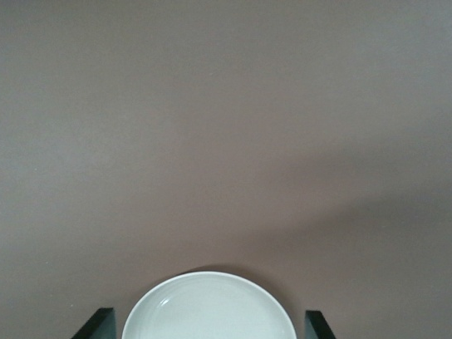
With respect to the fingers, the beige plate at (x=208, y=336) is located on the left.
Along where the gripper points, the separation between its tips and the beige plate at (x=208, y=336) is 0.200 meters.
